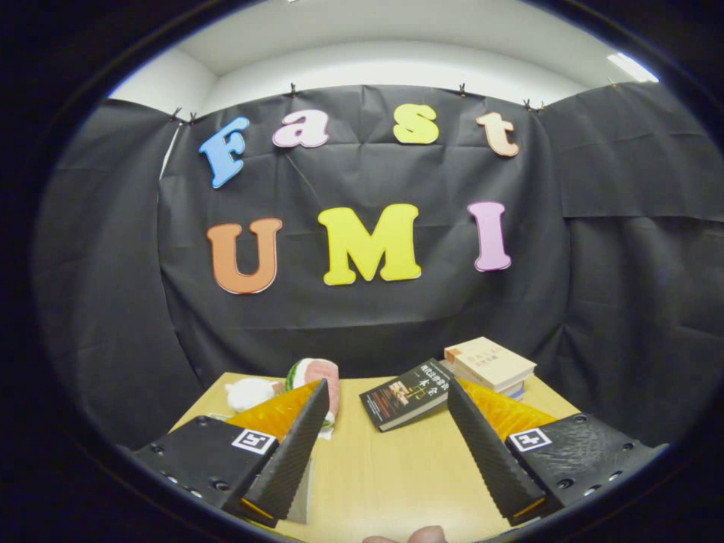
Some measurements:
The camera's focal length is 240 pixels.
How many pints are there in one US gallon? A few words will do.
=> Eight US pints
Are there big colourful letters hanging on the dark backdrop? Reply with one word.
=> Yes
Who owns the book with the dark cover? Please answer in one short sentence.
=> The photo doesn't show who owns that book, so I can't tell.
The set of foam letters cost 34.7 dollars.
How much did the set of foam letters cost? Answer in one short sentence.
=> The set of foam letters cost 34.7 dollars.
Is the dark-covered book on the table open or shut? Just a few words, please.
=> It is shut.
Estimate the distance that separates the black cloth wall at column 373, row 317 and the dark-covered book at column 407, row 394. In mm, please.
=> 365
